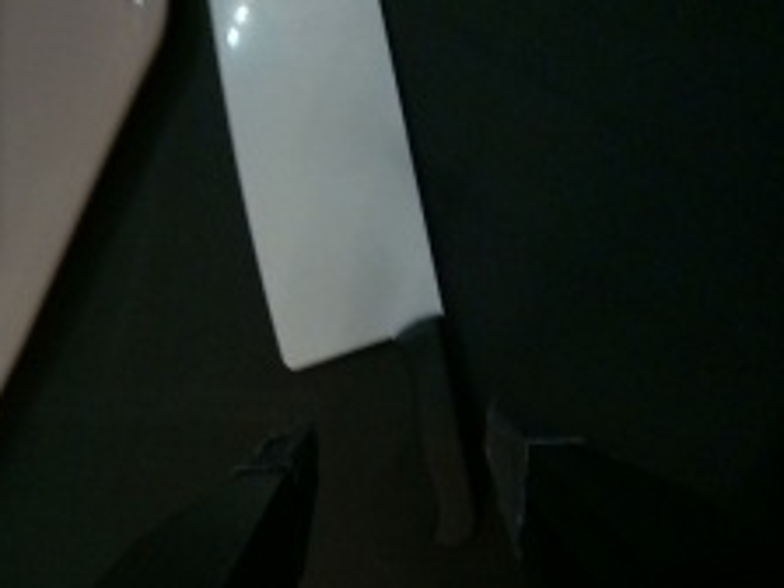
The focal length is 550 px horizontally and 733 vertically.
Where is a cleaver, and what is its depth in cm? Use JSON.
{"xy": [320, 138], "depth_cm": 14.5}
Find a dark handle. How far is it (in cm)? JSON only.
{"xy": [442, 453], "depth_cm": 15.5}
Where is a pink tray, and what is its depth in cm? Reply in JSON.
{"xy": [15, 260], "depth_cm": 17.0}
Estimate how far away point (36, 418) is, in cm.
18.5
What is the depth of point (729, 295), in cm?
13.8
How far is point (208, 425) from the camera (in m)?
0.17
